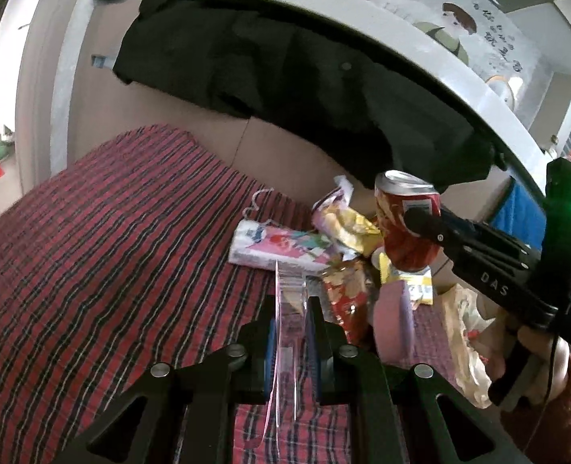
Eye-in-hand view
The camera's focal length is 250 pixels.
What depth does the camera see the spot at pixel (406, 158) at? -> 296 mm
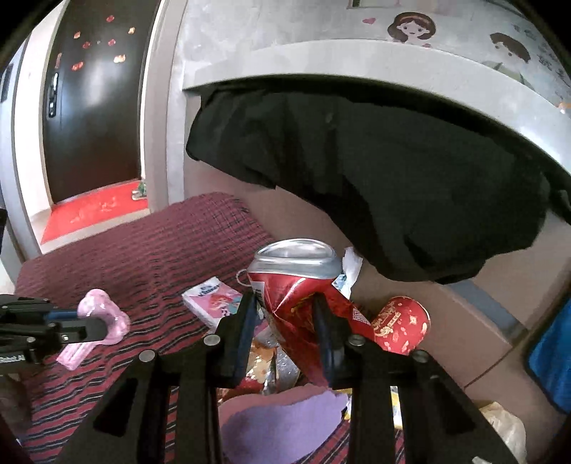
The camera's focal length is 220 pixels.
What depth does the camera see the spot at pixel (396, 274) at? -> 196 mm
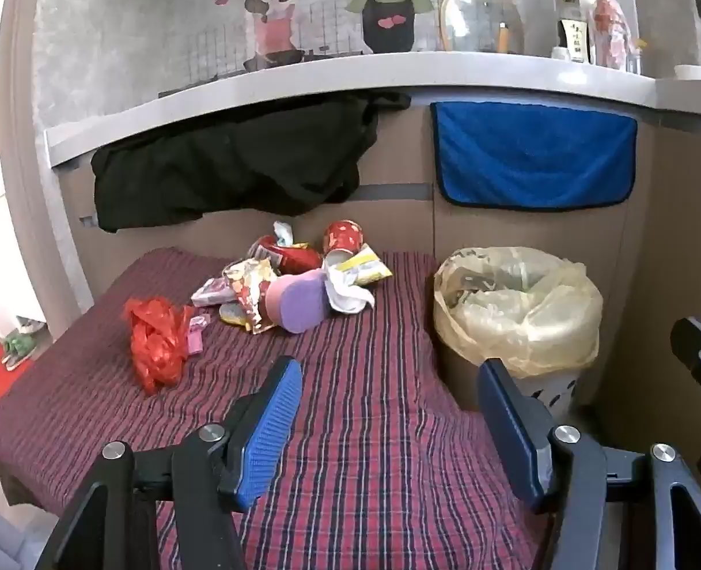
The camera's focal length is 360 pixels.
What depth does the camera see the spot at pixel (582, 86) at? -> 394 mm
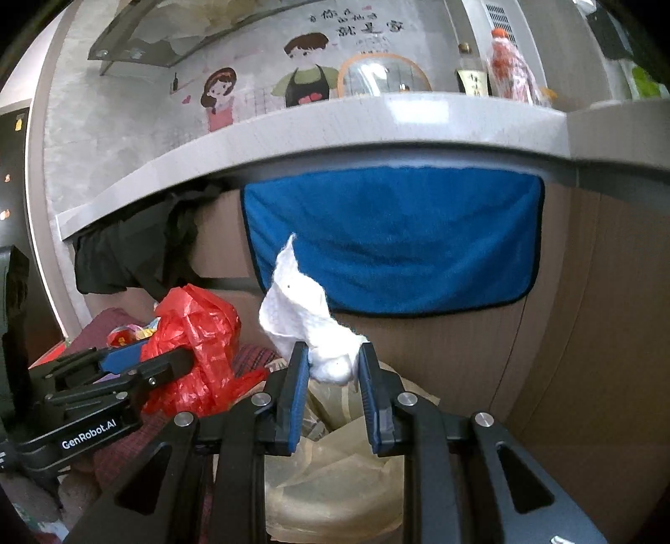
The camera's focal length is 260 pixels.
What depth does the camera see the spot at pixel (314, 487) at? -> 180 mm
